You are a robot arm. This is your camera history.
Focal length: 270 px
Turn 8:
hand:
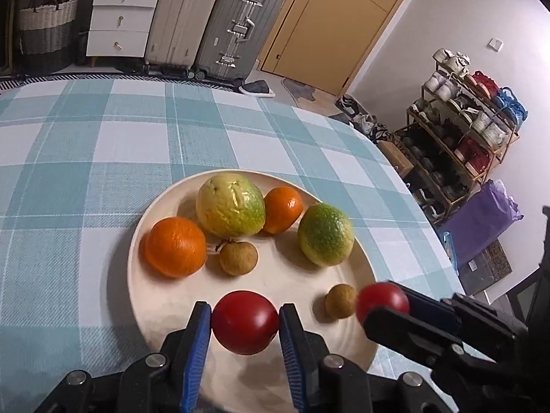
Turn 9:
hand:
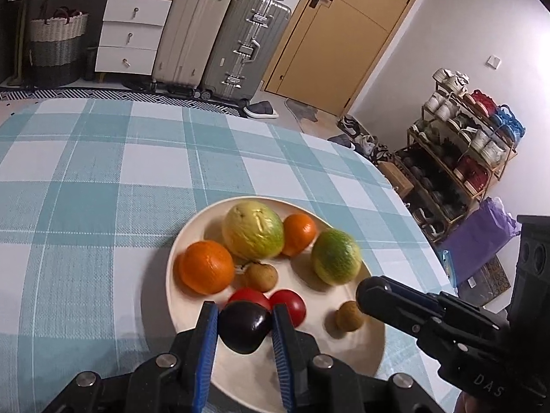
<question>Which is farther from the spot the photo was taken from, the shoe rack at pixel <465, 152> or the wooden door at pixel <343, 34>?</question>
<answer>Between the shoe rack at pixel <465, 152> and the wooden door at pixel <343, 34>, the one lying at greater depth is the wooden door.</answer>
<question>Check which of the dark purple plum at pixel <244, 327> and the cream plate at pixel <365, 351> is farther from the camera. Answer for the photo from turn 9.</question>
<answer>Between the dark purple plum at pixel <244, 327> and the cream plate at pixel <365, 351>, the greater distance from the camera belongs to the cream plate.</answer>
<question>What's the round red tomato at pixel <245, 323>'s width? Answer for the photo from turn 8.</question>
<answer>The true width of the round red tomato at pixel <245, 323> is 3.3cm.</answer>
